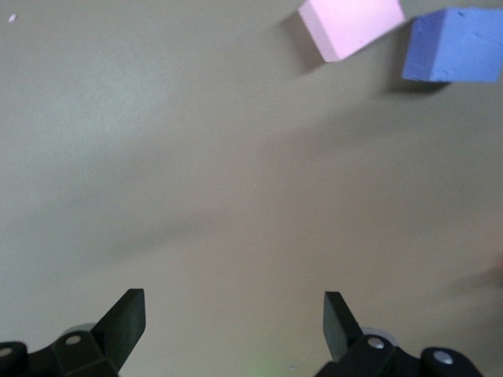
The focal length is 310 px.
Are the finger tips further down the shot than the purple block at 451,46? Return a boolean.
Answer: true
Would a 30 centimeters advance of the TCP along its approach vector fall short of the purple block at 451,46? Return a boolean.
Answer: false
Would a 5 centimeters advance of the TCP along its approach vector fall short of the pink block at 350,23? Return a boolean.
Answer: true
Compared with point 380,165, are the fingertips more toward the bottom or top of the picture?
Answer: bottom
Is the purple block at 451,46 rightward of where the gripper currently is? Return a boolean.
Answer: true
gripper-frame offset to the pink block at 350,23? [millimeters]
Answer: 95 millimeters to the right / 200 millimeters up / 119 millimeters forward
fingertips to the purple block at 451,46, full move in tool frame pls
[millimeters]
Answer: 189 millimeters to the right / 184 millimeters up / 126 millimeters forward
